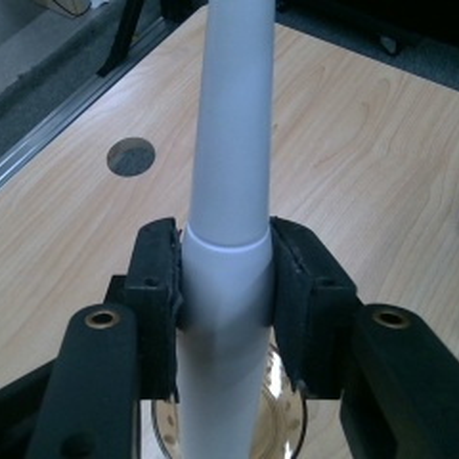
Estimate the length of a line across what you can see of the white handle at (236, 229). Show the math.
Real span: about 1.8 cm
Opposite edges: (186, 227), (270, 231)
Span in the image = sqrt((270 - 186)^2 + (231 - 227)^2) = 84 px
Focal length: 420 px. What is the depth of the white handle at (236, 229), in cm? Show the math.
Depth = focal length * real span / span in the image = 420 * 1.8 / 84 = 9.0 cm
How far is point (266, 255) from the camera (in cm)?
9.2
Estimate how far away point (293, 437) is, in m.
0.274
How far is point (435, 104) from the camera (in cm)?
40.7
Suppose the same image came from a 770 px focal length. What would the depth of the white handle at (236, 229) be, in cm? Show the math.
Depth = focal length * real span / span in the image = 770 * 1.8 / 84 = 16.5 cm
